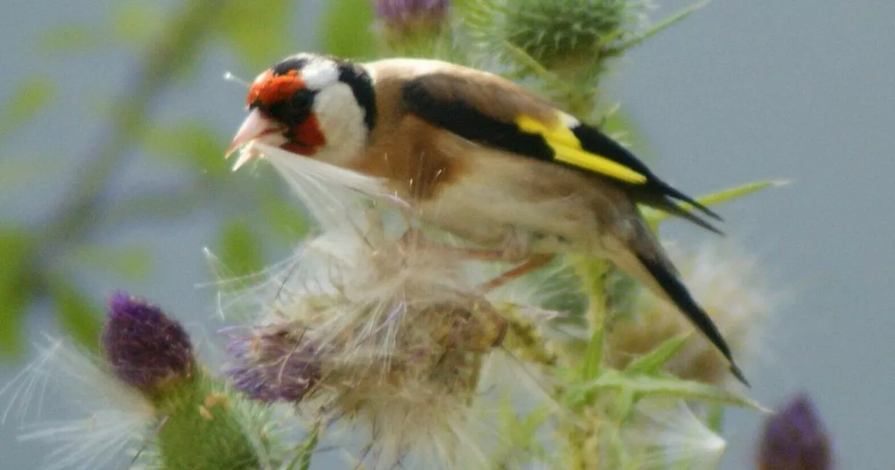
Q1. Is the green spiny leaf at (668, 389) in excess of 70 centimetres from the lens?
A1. No.

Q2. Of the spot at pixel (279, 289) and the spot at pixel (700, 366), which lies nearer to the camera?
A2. The spot at pixel (279, 289).

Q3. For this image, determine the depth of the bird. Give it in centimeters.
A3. Around 31.9 centimetres.

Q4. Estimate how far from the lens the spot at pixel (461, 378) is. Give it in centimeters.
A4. Around 30.3 centimetres.

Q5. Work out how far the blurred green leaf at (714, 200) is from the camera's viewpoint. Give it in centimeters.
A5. Around 33.0 centimetres.

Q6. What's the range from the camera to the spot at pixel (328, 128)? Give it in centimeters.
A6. Around 32.0 centimetres.

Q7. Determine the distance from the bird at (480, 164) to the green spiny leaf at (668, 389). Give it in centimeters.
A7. Around 6.3 centimetres.

